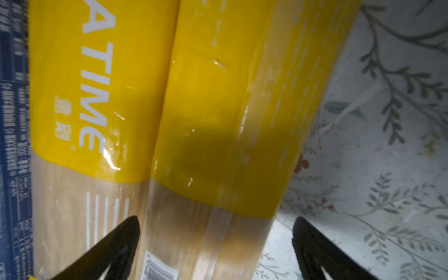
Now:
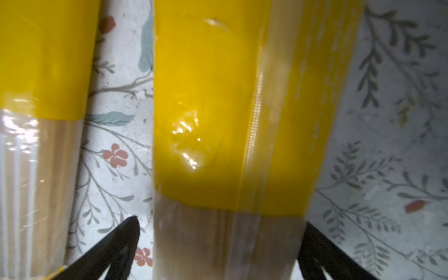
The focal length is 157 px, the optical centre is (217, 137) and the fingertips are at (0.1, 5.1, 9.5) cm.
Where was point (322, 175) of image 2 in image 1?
[357, 203]
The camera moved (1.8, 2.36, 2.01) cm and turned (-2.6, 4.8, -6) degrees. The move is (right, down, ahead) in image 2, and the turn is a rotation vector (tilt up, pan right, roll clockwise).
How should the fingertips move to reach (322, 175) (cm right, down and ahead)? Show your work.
Match in image 1: (357, 203)
Lens distortion: small, but non-square pixels can throw off triangulation
Depth by eye ≈ 8.9 cm
Right of the camera ≈ 6.0 cm
Down from the camera ≈ 2.0 cm
From the fingertips = (right, down, depth) - fingertips = (6.0, 2.0, 8.9) - (0.1, 5.1, 9.5) = (5.9, -3.1, -0.6) cm
Is that point where the fingertips would close? no
